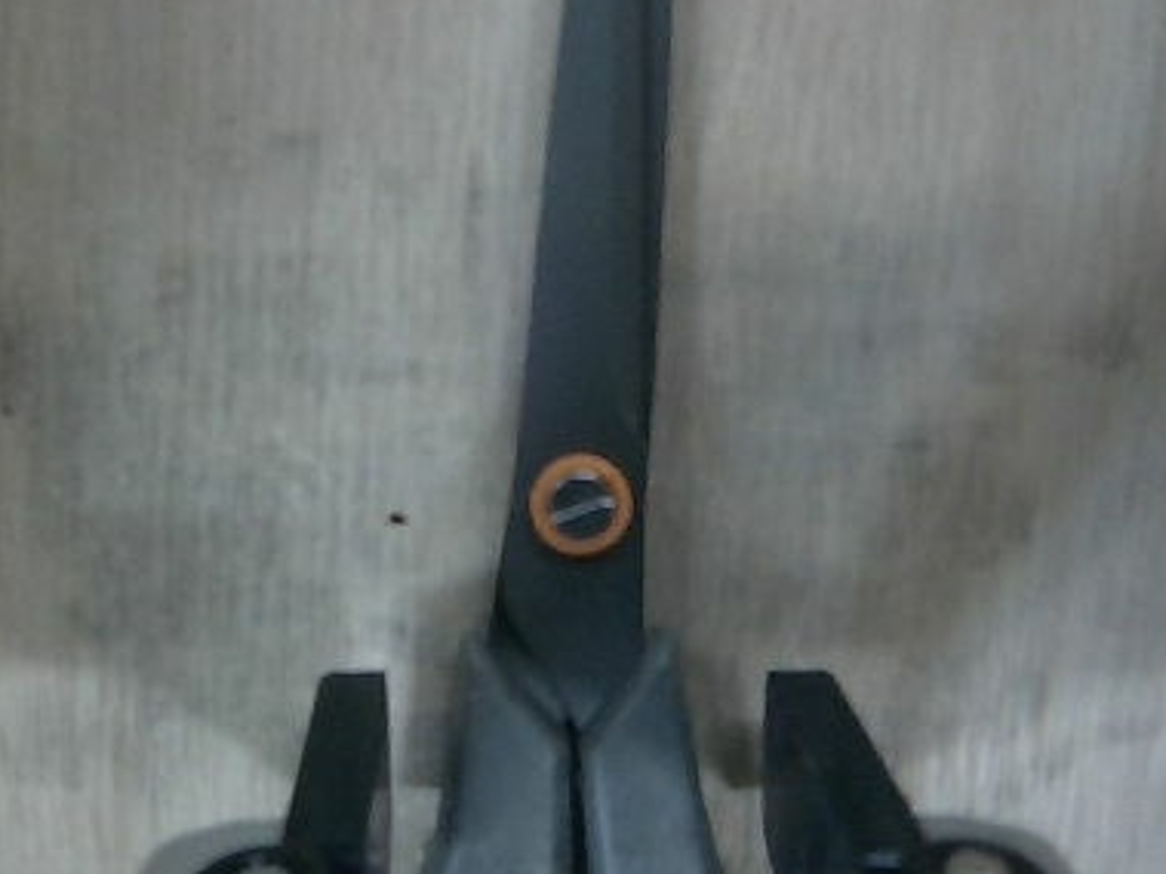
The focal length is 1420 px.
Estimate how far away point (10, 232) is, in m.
0.151
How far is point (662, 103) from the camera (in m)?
0.146
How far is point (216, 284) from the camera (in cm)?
15.2
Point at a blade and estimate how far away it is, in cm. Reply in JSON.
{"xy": [570, 607], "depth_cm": 14.6}
